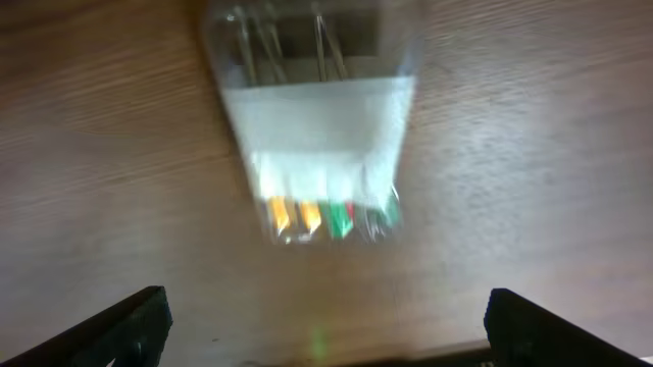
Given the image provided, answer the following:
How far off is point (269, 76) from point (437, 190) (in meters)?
0.11

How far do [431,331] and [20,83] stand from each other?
0.30 m

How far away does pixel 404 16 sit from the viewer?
0.424 ft

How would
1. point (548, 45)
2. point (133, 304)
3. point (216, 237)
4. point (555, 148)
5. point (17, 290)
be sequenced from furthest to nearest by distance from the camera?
point (17, 290) → point (216, 237) → point (555, 148) → point (548, 45) → point (133, 304)

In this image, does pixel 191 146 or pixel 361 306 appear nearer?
pixel 191 146

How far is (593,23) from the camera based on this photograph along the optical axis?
0.13 metres

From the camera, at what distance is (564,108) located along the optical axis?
0.507 feet

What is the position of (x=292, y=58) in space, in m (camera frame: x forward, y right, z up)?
(0.137, -0.013, 0.051)

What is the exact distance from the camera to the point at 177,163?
16.5 cm

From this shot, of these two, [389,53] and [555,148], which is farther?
[555,148]

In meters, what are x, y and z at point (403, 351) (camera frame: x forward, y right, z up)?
(0.282, 0.068, -0.145)

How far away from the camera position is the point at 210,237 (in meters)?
0.20

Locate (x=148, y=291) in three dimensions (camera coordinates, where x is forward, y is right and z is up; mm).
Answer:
(87, -46, -29)

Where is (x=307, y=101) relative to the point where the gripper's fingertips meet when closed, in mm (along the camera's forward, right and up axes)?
(15, -5, 62)

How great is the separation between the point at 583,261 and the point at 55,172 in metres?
0.32

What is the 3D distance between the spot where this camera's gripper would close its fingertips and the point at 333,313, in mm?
164

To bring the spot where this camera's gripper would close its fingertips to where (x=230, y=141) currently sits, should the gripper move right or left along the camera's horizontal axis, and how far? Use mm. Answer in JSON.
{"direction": "left", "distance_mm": 45}

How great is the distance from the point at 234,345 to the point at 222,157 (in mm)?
179

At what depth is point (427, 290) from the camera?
233mm

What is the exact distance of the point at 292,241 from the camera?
200mm

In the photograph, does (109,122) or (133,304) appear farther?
(109,122)

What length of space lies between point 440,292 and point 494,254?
4.7 centimetres

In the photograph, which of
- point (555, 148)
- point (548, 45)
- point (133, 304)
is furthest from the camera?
point (555, 148)

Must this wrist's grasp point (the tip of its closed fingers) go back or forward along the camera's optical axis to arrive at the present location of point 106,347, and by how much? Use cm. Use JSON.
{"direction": "back", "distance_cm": 2.5}

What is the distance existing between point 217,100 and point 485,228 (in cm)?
16.7

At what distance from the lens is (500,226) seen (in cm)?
19.8

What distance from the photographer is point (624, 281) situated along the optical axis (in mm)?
235
